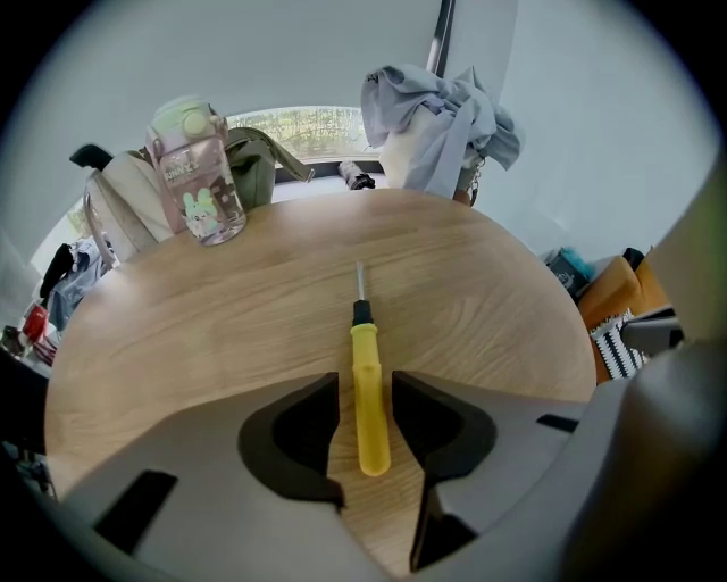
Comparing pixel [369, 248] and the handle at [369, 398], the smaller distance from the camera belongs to the handle at [369, 398].
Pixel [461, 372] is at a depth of 4.6 in.
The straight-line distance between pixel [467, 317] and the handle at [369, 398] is 4.6 in.
